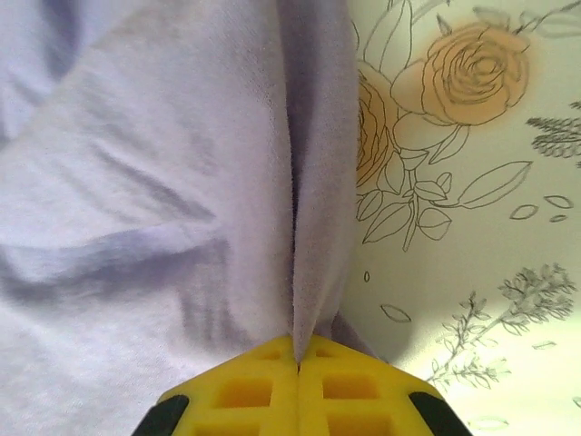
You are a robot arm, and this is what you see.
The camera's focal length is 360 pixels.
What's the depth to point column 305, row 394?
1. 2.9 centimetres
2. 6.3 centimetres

2.

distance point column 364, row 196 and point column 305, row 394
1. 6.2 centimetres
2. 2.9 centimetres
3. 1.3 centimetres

1.

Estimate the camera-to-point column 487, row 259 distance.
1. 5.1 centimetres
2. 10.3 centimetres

2.

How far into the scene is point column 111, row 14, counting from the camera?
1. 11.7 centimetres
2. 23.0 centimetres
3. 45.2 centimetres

1.

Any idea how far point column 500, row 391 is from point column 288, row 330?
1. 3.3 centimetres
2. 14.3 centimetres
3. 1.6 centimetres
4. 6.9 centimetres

4.

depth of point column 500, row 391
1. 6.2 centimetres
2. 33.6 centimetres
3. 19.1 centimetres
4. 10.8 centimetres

4.

